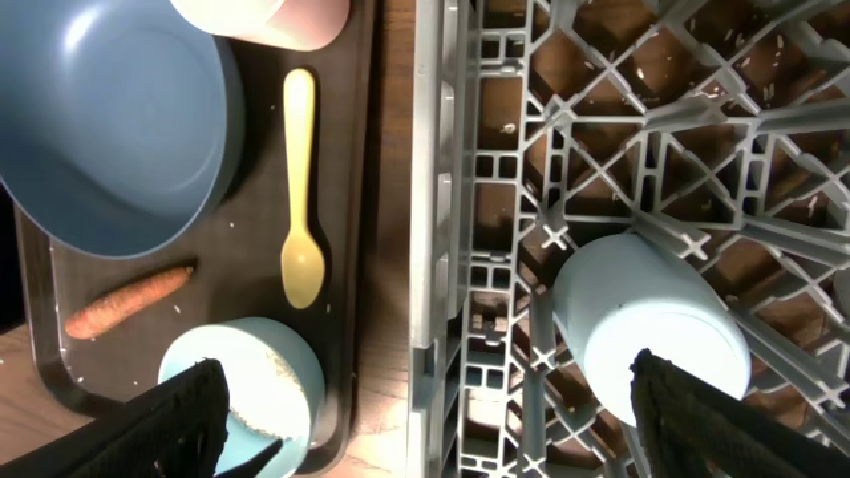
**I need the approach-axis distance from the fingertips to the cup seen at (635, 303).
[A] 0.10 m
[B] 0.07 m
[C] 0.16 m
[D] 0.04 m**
B

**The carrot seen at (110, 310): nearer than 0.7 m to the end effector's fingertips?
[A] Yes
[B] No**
A

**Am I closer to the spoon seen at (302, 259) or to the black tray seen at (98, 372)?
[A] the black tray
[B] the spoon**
B

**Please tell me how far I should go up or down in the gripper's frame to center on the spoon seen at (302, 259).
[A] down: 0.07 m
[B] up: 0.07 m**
A

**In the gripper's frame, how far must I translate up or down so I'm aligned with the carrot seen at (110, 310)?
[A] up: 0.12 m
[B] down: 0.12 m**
B

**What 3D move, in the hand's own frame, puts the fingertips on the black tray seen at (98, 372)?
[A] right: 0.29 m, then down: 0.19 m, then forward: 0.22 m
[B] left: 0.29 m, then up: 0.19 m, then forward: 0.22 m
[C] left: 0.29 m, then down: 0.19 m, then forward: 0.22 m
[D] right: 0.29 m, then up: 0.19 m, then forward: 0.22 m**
C

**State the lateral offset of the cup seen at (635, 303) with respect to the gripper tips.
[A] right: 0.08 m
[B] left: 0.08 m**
A

